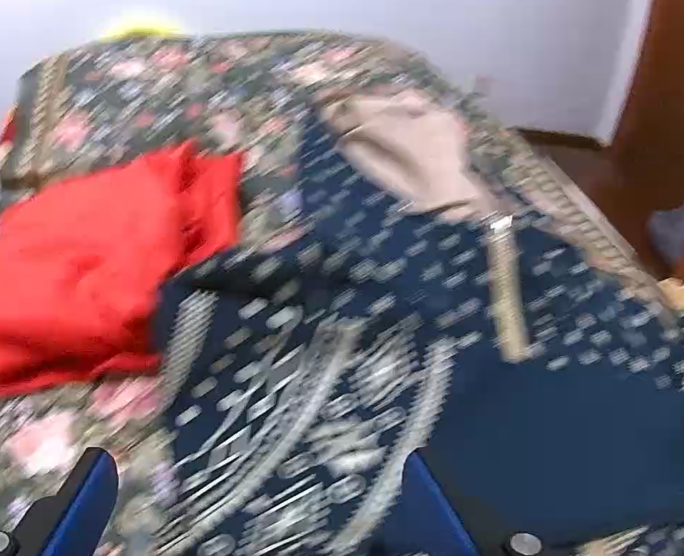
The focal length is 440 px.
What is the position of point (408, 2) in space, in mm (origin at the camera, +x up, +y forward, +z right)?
(965, 1309, 274)

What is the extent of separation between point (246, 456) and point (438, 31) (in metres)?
1.627

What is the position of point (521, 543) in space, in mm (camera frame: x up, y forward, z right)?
(-49, 69, 38)

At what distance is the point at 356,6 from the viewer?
4.195 ft

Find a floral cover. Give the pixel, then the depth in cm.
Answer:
(131, 87), 48.1 cm

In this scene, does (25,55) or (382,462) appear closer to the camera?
(382,462)

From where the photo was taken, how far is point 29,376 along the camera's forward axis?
264 mm

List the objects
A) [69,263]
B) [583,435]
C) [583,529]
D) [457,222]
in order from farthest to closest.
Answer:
[457,222], [69,263], [583,435], [583,529]

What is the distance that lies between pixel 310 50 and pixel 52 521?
0.725m

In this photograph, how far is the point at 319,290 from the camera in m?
0.269

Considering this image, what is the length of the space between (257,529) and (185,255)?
0.191 m

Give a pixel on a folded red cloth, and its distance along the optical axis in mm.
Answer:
(88, 280), 278 mm

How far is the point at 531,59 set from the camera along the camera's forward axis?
158.7cm

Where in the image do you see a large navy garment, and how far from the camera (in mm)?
(438, 344), 278 mm

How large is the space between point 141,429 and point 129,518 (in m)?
0.066

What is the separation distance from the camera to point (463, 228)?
1.087ft

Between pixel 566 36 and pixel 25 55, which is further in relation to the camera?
pixel 566 36

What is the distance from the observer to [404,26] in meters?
1.376

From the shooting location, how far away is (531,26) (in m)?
1.470

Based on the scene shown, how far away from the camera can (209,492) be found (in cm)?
20.3
